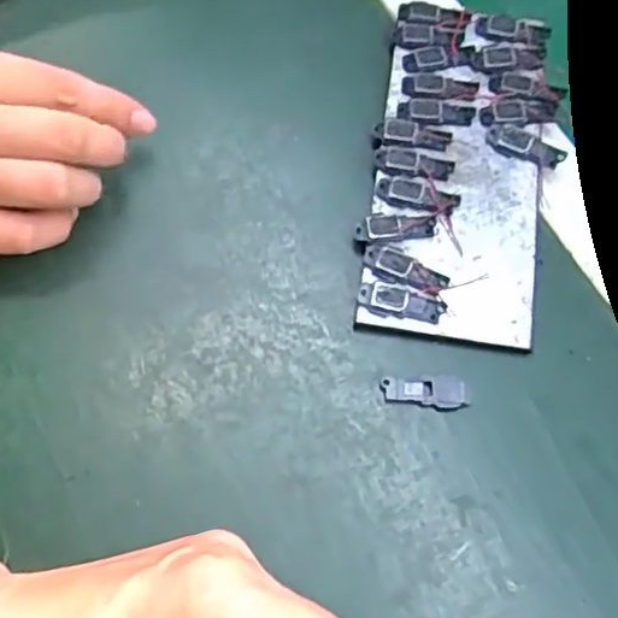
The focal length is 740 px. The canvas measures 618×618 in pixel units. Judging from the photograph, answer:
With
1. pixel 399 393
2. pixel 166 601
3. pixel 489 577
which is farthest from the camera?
pixel 399 393

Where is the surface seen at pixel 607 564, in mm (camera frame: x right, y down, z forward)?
(123, 105, 304)

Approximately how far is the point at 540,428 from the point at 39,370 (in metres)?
0.224

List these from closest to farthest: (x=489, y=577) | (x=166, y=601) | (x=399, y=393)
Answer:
1. (x=166, y=601)
2. (x=489, y=577)
3. (x=399, y=393)

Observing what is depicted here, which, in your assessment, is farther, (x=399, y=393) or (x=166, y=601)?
(x=399, y=393)

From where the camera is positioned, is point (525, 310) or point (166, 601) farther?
point (525, 310)

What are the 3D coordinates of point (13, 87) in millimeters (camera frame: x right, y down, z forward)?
(-124, -93, 309)

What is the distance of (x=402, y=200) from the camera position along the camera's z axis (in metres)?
0.363

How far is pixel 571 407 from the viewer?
0.331 metres

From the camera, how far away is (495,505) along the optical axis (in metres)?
0.313

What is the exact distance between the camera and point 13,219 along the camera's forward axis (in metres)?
0.316

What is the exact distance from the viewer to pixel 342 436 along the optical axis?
0.322 m

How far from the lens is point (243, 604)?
7.51 inches

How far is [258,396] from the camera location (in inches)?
12.87

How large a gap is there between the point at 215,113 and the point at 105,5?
0.097 m

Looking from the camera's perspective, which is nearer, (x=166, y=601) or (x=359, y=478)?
(x=166, y=601)

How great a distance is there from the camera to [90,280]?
350mm

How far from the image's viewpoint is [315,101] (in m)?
0.397

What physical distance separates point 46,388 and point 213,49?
21.2cm

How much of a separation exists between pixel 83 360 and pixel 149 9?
0.215 m

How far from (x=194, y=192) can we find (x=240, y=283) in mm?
58

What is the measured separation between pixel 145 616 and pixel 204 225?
0.685 feet

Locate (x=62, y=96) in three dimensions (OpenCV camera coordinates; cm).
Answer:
(-10.8, -9.3, 32.2)
